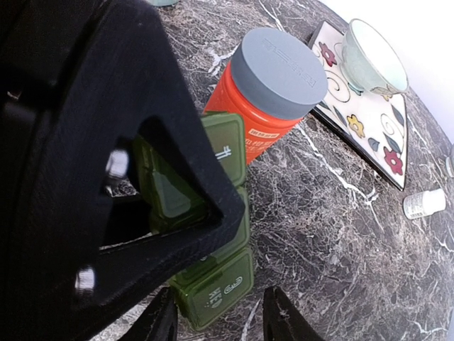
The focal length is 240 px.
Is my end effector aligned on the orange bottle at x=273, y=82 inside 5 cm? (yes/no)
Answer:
no
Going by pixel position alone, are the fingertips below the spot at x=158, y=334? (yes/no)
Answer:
no
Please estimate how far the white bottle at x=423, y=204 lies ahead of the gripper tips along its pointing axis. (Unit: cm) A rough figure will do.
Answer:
14 cm
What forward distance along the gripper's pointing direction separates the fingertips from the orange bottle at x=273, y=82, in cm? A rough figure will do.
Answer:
5 cm
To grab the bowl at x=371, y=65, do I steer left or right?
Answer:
right
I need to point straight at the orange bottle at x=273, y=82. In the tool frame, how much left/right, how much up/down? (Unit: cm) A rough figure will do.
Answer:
2 cm to the right / 8 cm up
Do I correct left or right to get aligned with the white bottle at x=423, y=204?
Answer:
right
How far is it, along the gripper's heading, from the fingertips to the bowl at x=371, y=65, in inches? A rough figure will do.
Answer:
8 in
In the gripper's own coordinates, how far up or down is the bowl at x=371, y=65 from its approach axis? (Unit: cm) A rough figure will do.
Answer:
10 cm up
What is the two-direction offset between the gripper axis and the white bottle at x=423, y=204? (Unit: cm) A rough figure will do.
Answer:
27 cm to the right / 6 cm down
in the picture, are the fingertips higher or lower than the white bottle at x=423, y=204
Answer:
lower
